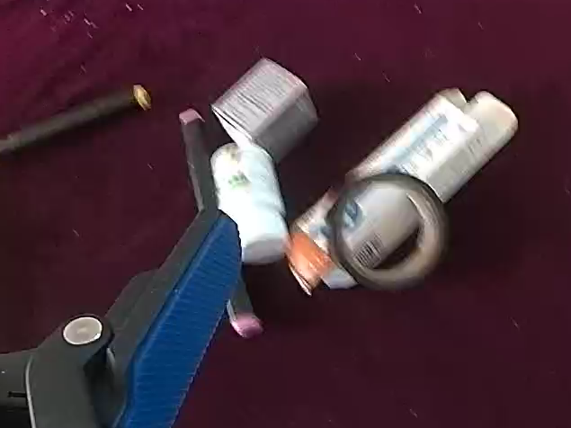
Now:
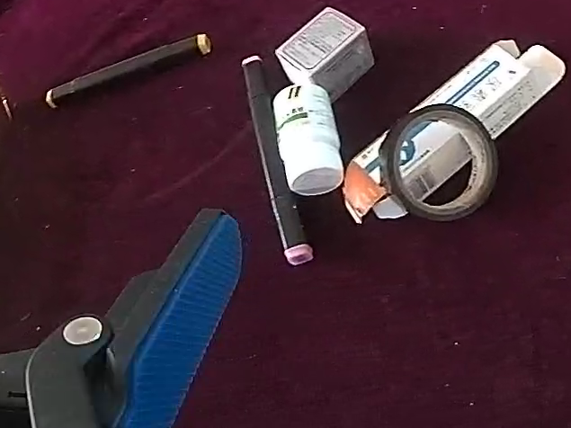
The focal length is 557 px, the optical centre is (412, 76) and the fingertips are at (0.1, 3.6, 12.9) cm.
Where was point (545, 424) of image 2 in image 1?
out of view
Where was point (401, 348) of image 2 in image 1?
[359, 418]
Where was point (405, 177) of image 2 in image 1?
[352, 245]
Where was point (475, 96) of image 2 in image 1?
[422, 155]
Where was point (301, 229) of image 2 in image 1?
[249, 301]
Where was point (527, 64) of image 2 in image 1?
[476, 118]
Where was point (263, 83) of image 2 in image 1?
[202, 141]
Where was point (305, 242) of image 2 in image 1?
[253, 313]
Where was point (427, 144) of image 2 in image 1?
[374, 209]
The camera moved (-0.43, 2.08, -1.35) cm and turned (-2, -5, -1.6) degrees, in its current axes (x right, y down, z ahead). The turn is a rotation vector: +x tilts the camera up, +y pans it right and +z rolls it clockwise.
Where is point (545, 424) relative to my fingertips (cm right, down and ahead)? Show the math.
Same point in image 1: out of view, so can't triangulate
Estimated depth ≈ 20.8 cm
Right of the camera ≈ 5.9 cm
Down from the camera ≈ 15.6 cm
Offset = (right, down, depth) - fingertips = (5.9, 15.6, 20.8) - (0.1, 3.6, 12.9) = (5.8, 12.0, 7.9) cm
If I closed now, would that point be between the fingertips? no
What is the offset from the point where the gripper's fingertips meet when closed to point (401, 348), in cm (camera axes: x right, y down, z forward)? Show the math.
Same point in image 1: (359, 418)
Lens distortion: too large to triangulate
Estimated depth ≈ 24.2 cm
Right of the camera ≈ -0.5 cm
Down from the camera ≈ 12.9 cm
Offset = (right, down, depth) - fingertips = (-0.5, 12.9, 24.2) - (0.1, 3.6, 12.9) = (-0.6, 9.3, 11.3) cm
If I closed now, would that point be between the fingertips? no
